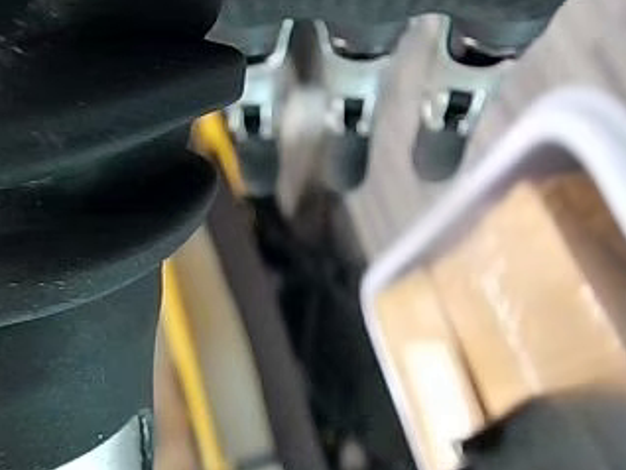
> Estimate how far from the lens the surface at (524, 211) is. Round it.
0.38 m.
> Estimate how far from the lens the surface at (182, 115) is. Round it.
0.06 m.
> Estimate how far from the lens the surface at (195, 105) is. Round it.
0.06 m.
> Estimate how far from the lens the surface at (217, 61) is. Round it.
0.06 m.
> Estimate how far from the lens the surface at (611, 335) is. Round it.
0.35 m.
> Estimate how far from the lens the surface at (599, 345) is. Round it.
0.35 m.
